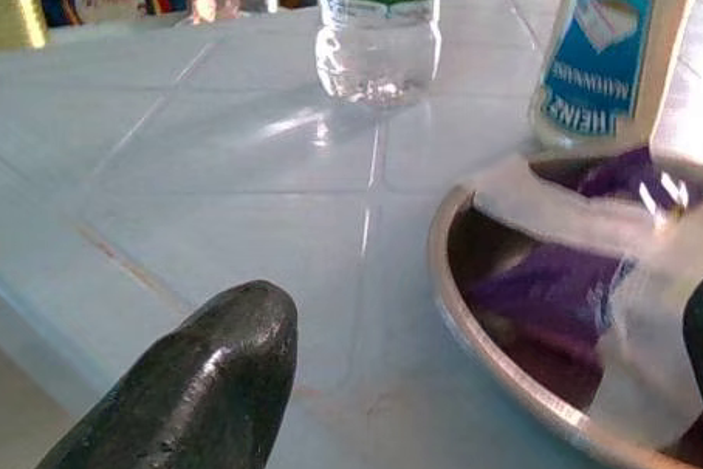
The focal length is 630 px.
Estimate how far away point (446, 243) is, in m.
0.175
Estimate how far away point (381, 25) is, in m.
0.302
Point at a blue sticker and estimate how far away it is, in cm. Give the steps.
Location: (590, 82)
Opposite edges: (558, 48), (640, 69)
Span in pixels = sqrt((640 - 558)^2 + (69 - 48)^2) = 85 px
Physical span: about 3.7 cm
Distance from the camera = focal length * physical span / span in pixels = 630 * 3.7 / 85 = 27.4 cm
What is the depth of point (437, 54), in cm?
34.6
